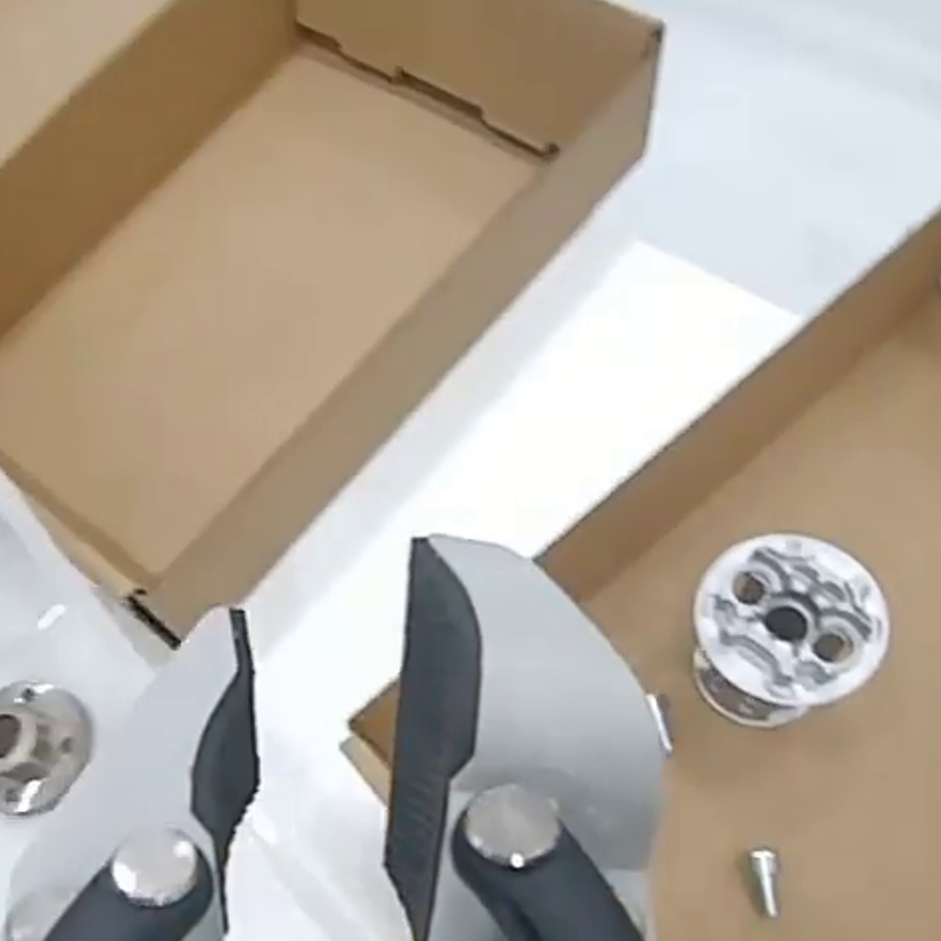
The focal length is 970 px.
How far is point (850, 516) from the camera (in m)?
0.364
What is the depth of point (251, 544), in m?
0.377
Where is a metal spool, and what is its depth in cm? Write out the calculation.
Position in the image: (792, 629)
Edge pixels: (691, 631), (890, 631)
Apparent size = 890 - 691 = 199 px
Physical size ≈ 5.9 cm
Depth = focal length · physical size / apparent size = 970 · 5.9 / 199 = 28.8 cm
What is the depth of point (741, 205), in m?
1.053
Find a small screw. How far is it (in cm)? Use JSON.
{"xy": [764, 876], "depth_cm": 32.0}
